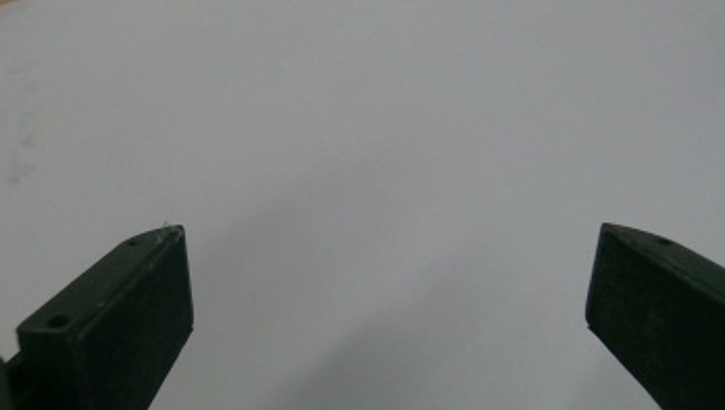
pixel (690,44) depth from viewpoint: 9.1 inches
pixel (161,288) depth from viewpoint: 3.1 inches
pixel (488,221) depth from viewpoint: 6.8 inches
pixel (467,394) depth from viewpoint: 5.3 inches
